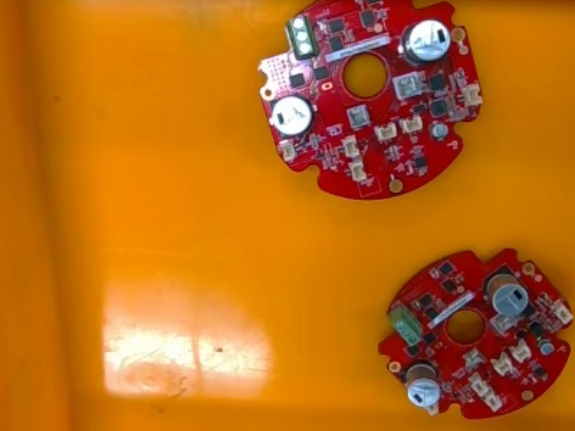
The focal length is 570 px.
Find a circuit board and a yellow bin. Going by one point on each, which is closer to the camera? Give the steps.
Circuit board: pixel (431, 75), depth ≈ 23.9 cm
Yellow bin: pixel (130, 221), depth ≈ 27.6 cm
Compare the depths: 23.9 < 27.6
Closer: circuit board
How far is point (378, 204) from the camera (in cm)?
27.0
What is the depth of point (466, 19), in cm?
24.0
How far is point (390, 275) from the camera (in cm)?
28.3
